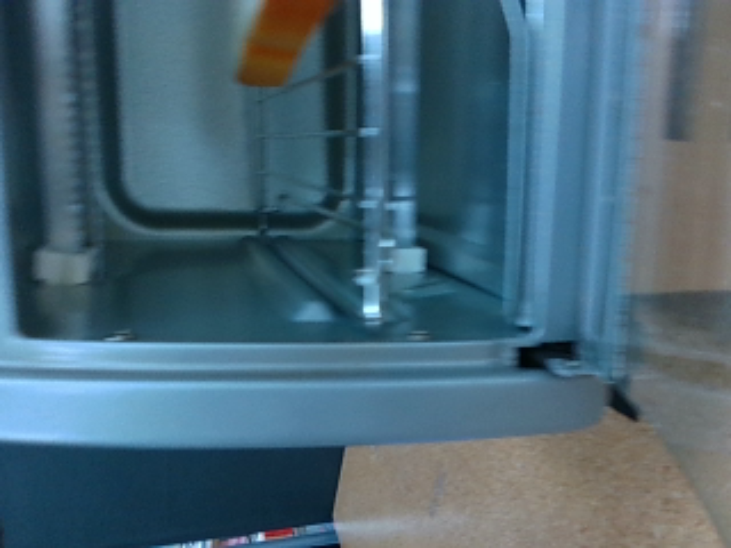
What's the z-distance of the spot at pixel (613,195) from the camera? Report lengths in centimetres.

around 18.8 centimeters

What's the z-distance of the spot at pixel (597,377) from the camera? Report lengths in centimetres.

around 19.7 centimeters

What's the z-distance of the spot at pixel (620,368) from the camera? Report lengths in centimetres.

around 19.5 centimeters

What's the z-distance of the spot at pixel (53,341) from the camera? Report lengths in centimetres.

around 17.8 centimeters

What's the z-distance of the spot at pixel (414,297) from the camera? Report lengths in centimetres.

around 24.5 centimeters

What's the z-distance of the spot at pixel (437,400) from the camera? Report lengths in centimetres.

around 18.7 centimeters

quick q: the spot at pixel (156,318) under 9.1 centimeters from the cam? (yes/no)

no

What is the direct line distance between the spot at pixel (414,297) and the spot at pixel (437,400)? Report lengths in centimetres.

around 6.3 centimeters

